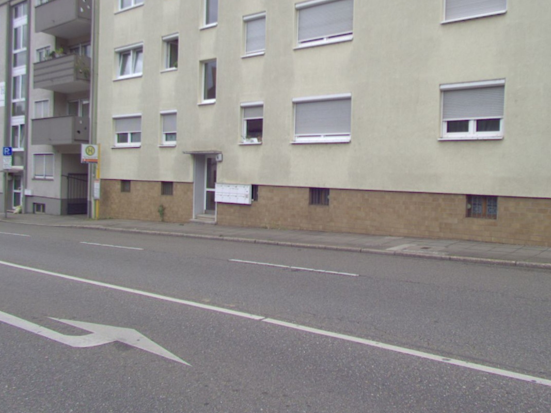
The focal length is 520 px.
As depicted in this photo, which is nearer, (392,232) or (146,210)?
(392,232)

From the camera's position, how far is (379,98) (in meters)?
14.0

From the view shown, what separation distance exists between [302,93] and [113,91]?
35.3 ft

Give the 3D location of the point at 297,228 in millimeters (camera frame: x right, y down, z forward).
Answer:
(714, 652, 16140)

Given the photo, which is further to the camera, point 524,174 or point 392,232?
point 392,232

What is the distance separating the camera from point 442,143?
12.8 m

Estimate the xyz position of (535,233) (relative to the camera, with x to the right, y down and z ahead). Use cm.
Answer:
(592, 60, 1155)

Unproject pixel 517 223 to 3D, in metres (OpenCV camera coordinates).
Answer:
(5.63, 0.40, 11.79)

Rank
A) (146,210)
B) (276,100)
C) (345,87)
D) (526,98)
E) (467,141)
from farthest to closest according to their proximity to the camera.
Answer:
1. (146,210)
2. (276,100)
3. (345,87)
4. (467,141)
5. (526,98)

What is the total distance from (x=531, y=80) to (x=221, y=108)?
10.3m

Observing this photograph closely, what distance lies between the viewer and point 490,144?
39.5 feet

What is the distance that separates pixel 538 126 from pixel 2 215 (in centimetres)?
2846

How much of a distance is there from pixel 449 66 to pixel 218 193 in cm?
903

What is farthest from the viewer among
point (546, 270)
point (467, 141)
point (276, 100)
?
point (276, 100)

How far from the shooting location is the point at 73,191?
87.8 feet

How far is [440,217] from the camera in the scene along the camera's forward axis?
42.6 ft

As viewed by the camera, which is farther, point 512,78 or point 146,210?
point 146,210

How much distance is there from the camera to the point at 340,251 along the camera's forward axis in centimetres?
1216

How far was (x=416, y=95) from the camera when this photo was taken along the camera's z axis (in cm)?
1324

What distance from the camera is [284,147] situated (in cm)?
1629

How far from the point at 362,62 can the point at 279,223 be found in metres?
5.57

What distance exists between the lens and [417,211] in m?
13.4

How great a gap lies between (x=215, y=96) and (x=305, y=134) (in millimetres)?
4276
